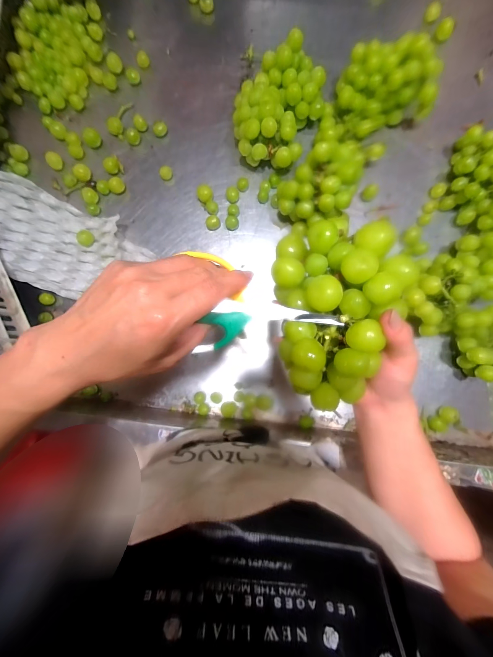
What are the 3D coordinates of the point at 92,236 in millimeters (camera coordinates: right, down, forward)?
(-285, -171, 489)

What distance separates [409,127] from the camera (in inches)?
20.50

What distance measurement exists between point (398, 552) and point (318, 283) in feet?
0.601

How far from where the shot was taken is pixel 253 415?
0.465 metres

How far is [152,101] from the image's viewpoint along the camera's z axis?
0.521 m

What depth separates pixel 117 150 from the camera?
0.513m

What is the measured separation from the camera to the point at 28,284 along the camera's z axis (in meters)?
0.441

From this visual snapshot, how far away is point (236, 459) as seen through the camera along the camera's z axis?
0.787 ft

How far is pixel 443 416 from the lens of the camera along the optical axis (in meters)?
0.457

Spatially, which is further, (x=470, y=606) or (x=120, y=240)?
(x=120, y=240)

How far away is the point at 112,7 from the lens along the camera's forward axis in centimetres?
52.9

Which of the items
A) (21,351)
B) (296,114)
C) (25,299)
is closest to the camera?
(21,351)

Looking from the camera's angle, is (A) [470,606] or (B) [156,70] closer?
(A) [470,606]

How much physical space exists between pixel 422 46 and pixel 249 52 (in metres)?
0.296

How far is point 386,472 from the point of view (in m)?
0.262

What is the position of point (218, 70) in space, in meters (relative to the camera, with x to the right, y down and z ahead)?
(-0.055, -0.508, 0.520)

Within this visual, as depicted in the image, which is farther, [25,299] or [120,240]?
[120,240]

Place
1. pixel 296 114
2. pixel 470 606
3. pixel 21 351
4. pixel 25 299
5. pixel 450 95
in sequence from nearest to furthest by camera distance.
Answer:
pixel 21 351
pixel 470 606
pixel 25 299
pixel 296 114
pixel 450 95

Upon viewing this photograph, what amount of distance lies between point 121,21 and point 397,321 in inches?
30.72

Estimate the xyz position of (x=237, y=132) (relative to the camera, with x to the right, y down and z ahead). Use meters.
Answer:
(-0.016, -0.347, 0.467)

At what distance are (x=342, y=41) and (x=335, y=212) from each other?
0.445 meters

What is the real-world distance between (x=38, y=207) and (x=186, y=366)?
1.264 ft
